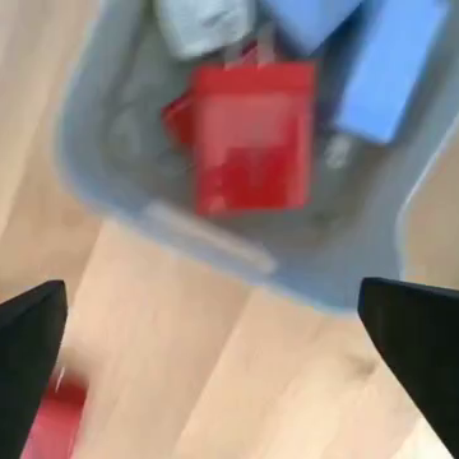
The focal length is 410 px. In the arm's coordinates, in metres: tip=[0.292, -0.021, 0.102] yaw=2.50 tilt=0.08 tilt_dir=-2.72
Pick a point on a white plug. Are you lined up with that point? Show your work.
White plug: pixel (204, 24)
Where the gripper would land: (191, 202)
Error right in the picture ≈ 0.001 m
Error up in the picture ≈ 0.078 m
Picture right, in the arm's axes = (cos(yaw), sin(yaw)) = (cos(2.50), sin(2.50)) = (-0.801, 0.598)
Picture up, in the arm's axes = (-sin(yaw), cos(yaw)) = (-0.598, -0.801)
Move = error right · picture right + error up · picture up = 0.001 · (-0.801, 0.598) + 0.078 · (-0.598, -0.801) = (-0.047, -0.062) m
New position = tip + move = (0.292, -0.021) + (-0.047, -0.062) = (0.245, -0.083) m
Length of the move = √((-0.047)² + (-0.062)²) = 0.078 m
Lined up (within 0.02 m)? 0.078 ≥ 0.02, so no
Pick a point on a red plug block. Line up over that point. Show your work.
Red plug block: pixel (253, 116)
Where the gripper would land: (191, 202)
Error right in the picture ≈ 0.021 m
Error up in the picture ≈ 0.046 m
Picture right, in the arm's axes = (cos(yaw), sin(yaw)) = (cos(2.50), sin(2.50)) = (-0.801, 0.598)
Picture up, in the arm's axes = (-sin(yaw), cos(yaw)) = (-0.598, -0.801)
Move = error right · picture right + error up · picture up = 0.021 · (-0.801, 0.598) + 0.046 · (-0.598, -0.801) = (-0.044, -0.024) m
New position = tip + move = (0.292, -0.021) + (-0.044, -0.024) = (0.248, -0.045) m
Length of the move = √((-0.044)² + (-0.024)²) = 0.050 m
Lined up before moving (within 0.02 m)? 0.050 ≥ 0.02, so no
